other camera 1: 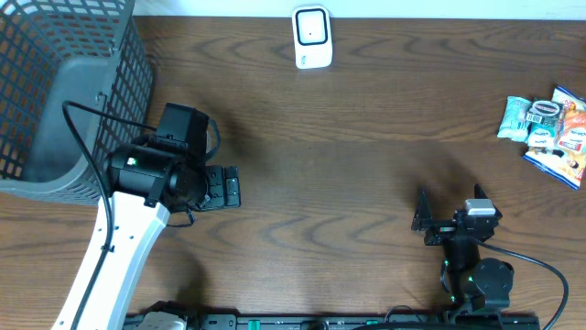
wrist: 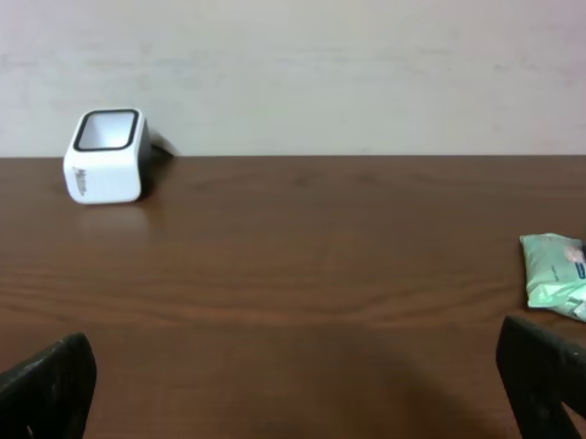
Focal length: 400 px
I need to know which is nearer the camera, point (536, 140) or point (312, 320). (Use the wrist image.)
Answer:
point (312, 320)
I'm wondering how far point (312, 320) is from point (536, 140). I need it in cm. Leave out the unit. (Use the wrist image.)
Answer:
47.2
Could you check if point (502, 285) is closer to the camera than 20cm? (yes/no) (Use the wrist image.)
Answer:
no
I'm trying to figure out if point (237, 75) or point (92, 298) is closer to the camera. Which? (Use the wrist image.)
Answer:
point (92, 298)
